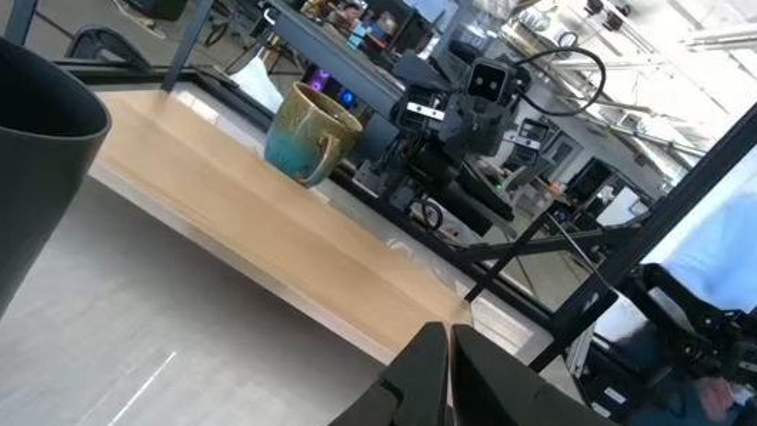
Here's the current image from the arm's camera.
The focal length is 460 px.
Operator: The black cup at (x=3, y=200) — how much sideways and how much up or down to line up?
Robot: Approximately 15.1 centimeters left and 2.1 centimeters up.
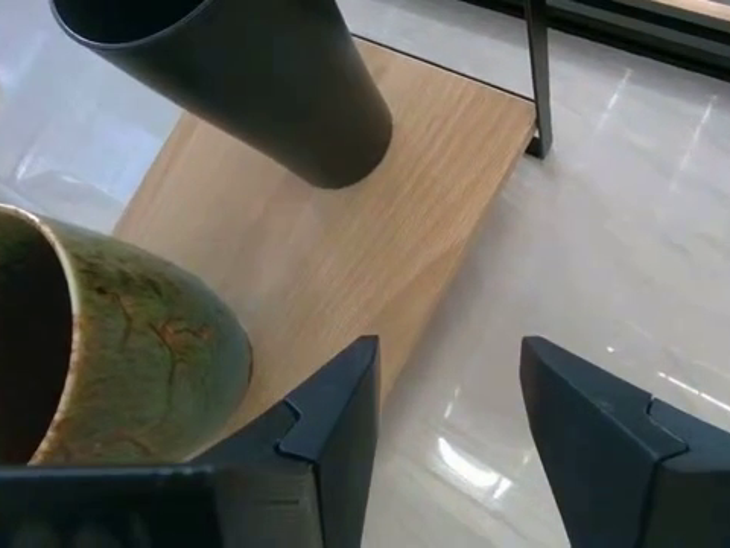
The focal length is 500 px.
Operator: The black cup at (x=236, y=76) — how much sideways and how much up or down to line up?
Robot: Approximately 6.8 centimeters left and 6.0 centimeters up.
